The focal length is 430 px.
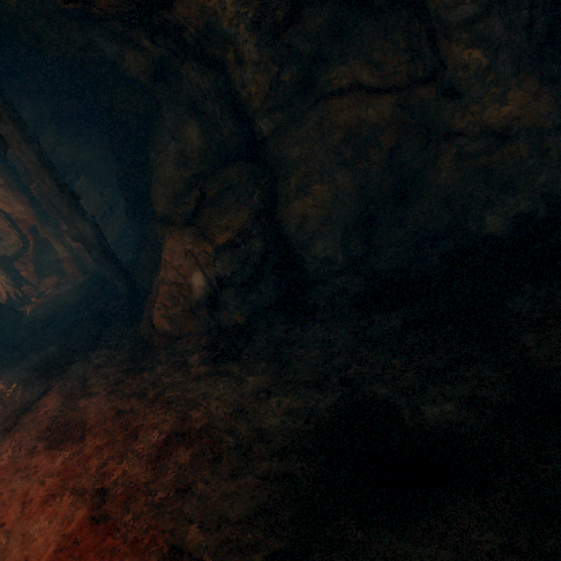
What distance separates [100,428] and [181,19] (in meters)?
4.34

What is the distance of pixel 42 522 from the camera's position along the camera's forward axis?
10.9 ft

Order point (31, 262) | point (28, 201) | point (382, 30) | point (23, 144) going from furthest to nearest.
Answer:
1. point (31, 262)
2. point (28, 201)
3. point (23, 144)
4. point (382, 30)

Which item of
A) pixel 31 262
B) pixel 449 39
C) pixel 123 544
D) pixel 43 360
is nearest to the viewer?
pixel 123 544

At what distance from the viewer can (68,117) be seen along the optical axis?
8.76 m

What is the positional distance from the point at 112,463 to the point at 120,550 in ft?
3.11

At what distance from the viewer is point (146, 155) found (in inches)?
284

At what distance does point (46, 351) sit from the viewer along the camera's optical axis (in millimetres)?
6625

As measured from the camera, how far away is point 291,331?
13.9 ft

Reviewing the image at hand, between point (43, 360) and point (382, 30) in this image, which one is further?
point (43, 360)

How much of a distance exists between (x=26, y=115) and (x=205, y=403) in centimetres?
813

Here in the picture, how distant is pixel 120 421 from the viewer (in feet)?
13.6

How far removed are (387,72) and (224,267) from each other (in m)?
2.60

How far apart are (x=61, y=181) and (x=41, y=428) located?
11.4 feet

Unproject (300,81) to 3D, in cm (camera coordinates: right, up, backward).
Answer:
(19, 216, -497)

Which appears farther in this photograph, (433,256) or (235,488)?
(433,256)

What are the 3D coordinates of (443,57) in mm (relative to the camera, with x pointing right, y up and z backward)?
(1419, 1962, -4177)

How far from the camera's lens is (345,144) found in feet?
16.0

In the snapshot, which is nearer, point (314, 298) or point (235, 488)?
point (235, 488)

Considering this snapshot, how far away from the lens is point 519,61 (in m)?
4.20

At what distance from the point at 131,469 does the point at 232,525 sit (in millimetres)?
1193

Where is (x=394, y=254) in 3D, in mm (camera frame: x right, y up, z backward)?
(1145, 248, -4591)

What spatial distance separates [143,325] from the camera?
215 inches
